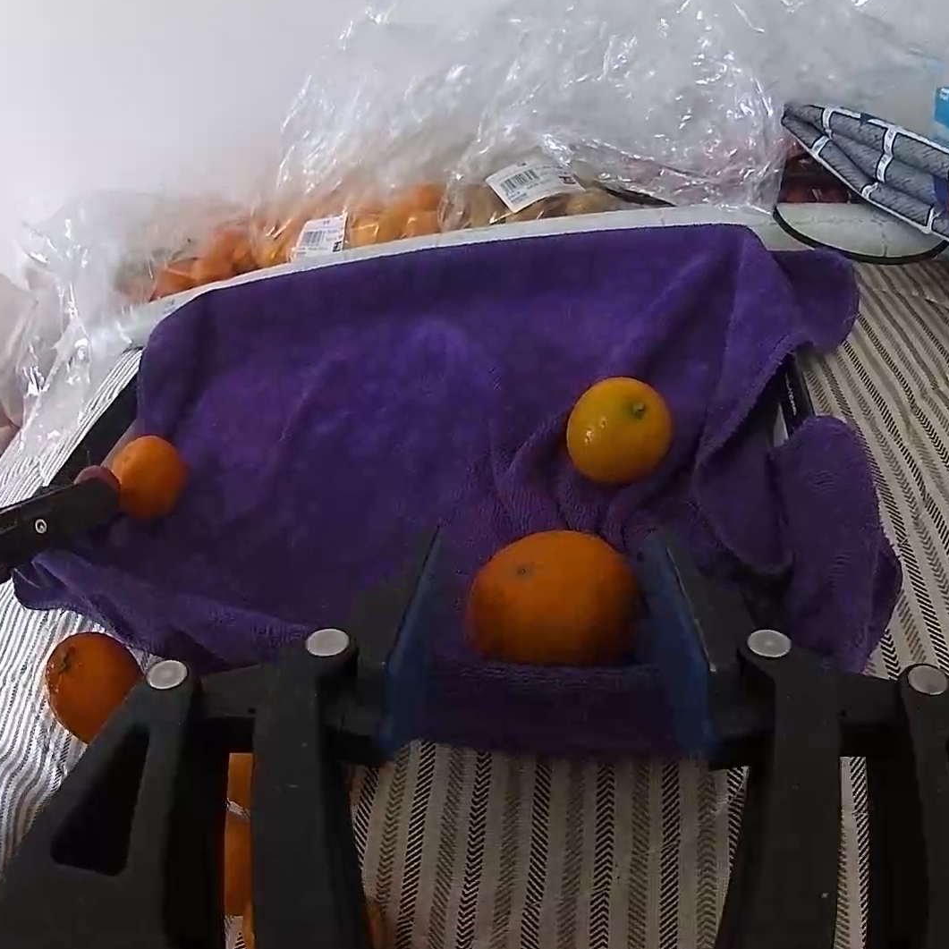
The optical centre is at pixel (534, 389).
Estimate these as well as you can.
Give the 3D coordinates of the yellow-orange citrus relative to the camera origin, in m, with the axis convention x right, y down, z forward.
0.022, 0.010, 0.164
